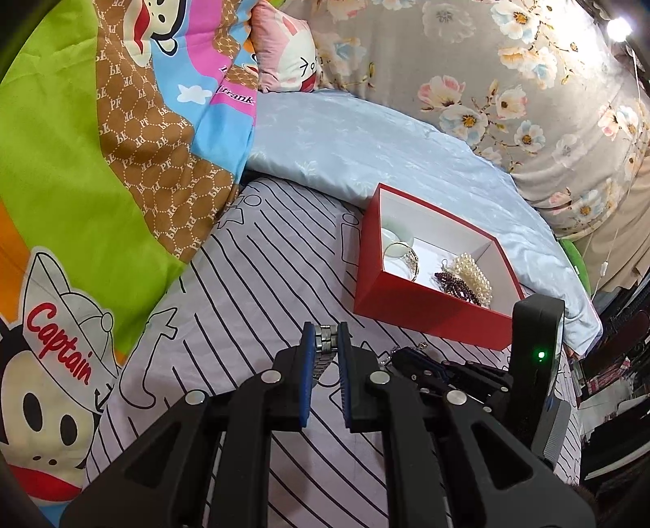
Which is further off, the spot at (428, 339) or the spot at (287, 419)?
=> the spot at (428, 339)
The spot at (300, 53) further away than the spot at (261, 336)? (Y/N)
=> Y
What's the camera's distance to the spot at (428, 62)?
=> around 69.3 centimeters
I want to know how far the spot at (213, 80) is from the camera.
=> around 32.3 centimeters
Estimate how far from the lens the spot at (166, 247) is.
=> around 27.0 centimeters
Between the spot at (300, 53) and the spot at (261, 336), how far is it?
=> around 88.6 centimeters
